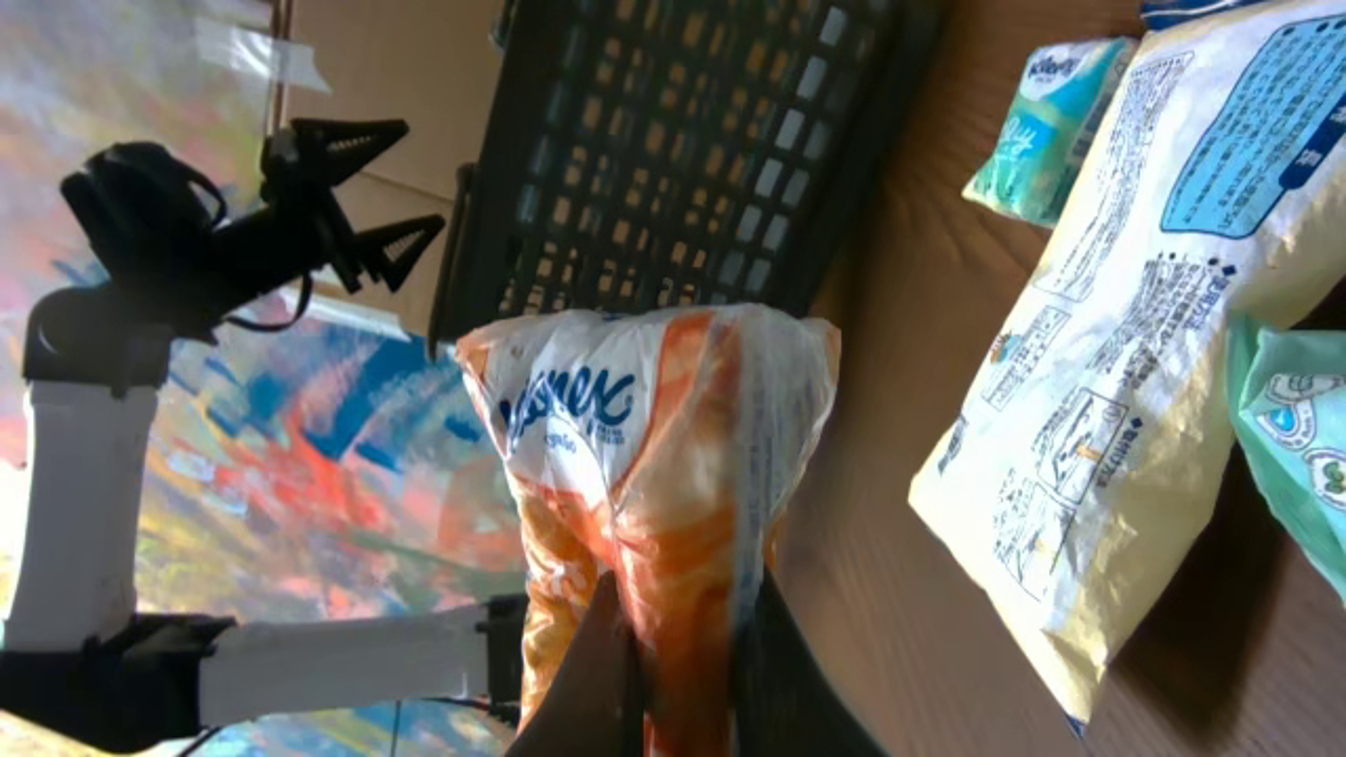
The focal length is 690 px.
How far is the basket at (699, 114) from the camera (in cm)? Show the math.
Actual size ≈ 29.5 cm
Opposite edges: (459, 175), (873, 175)
Size in the image = 873 − 459 = 414 px
Distance = focal length × actual size / size in the image = 690 × 29.5 / 414 = 49.2 cm
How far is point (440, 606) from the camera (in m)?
1.256
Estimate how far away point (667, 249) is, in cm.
50.9
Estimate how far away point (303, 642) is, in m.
0.494
